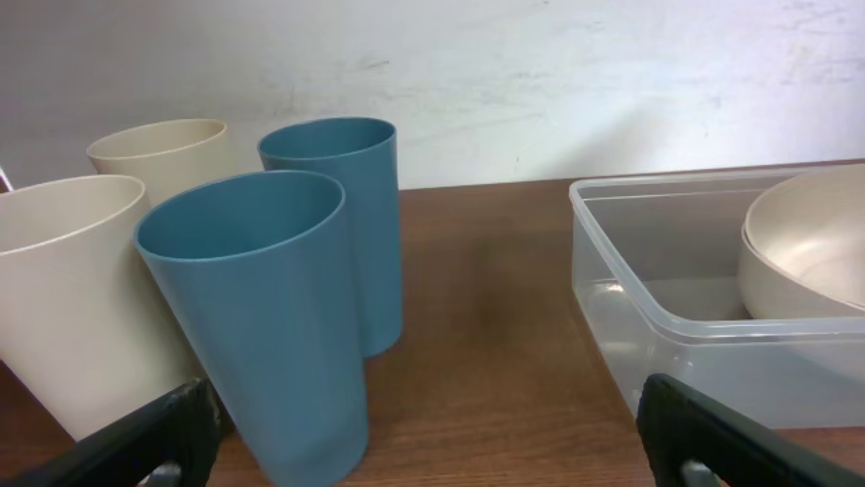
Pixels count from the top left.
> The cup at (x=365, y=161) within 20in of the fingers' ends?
yes
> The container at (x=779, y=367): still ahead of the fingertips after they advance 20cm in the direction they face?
no
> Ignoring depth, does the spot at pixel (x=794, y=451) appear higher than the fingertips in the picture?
no
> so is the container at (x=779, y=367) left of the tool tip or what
no
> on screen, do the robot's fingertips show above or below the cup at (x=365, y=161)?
below
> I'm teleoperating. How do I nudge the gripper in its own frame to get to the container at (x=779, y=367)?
right 7.3in, down 3.5in, forward 4.3in
